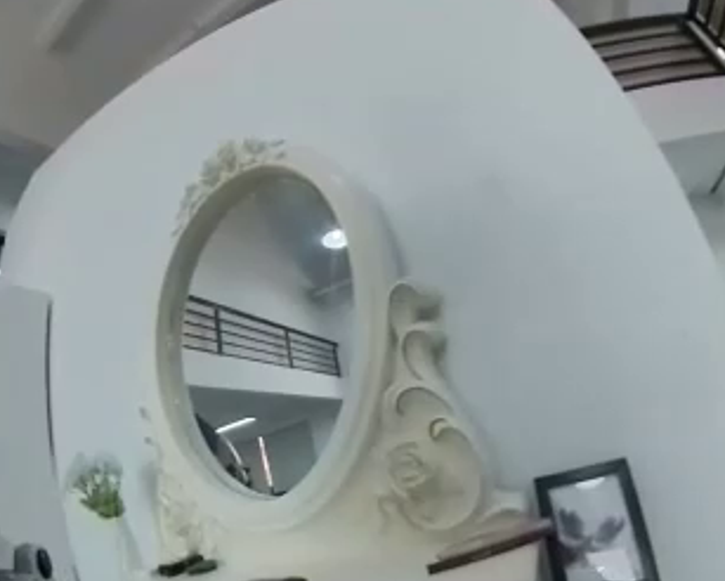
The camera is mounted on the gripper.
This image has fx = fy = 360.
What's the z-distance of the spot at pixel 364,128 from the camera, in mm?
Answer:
I'd say 630 mm.
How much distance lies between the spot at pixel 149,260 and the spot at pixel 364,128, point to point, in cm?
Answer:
51.7 cm
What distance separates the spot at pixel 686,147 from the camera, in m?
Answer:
Close to 1.766 m.
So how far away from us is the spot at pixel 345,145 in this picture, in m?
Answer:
Somewhere near 0.633 m.
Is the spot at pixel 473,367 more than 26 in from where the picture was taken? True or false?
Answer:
False
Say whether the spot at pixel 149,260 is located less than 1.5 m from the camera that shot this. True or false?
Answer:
True
